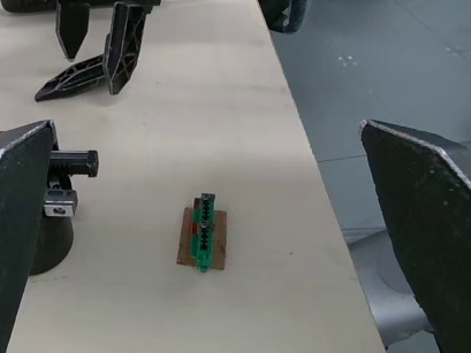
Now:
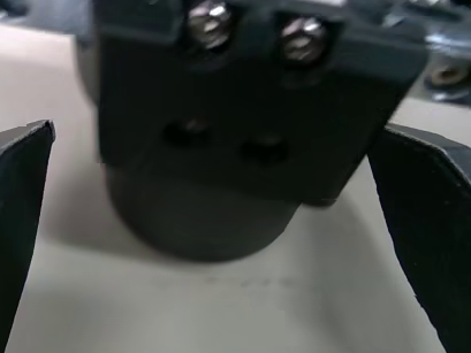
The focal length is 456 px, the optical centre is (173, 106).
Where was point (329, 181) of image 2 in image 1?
[45, 250]
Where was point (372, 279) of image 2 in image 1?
[86, 280]
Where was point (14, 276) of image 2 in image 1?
on the gripper
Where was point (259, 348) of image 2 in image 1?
[41, 309]
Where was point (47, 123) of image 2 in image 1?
on the gripper
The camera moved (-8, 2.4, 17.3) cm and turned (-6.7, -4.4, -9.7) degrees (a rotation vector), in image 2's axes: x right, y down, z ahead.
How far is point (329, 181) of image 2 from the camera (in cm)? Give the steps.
Same point in image 1: (45, 250)
Lens distortion: small
With the camera's turn undone = (45, 250) rotated by (6.7, 4.4, 9.7) degrees = (68, 172)
Shift in x = 68 - 329 = -261 px
Pixels from centre = 68 - 173 = -105 px
Depth = (focal length * move right - pixels from centre * move ahead) / shift = (456 * (-8) - (-105) * 17.3) / (-261) = (-3648 - (-1816.5)) / (-261) = -1831.5 / (-261) = 7.0 cm
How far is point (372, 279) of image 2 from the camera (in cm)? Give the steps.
Same point in image 1: (86, 280)
Lens distortion: small
With the camera's turn undone = (86, 280) rotated by (6.7, 4.4, 9.7) degrees = (102, 206)
Shift in x = 102 - 372 = -270 px
Pixels from centre = 102 - 173 = -71 px
Depth = (focal length * move right - pixels from centre * move ahead) / shift = (456 * (-8) - (-71) * 17.3) / (-270) = (-3648 - (-1228.3)) / (-270) = -2419.7 / (-270) = 9.0 cm
